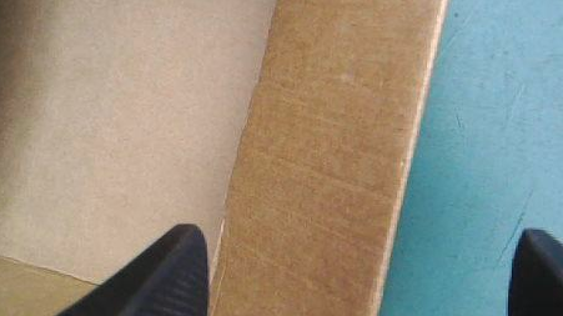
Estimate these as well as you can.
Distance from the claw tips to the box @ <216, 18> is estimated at 8.4 in.
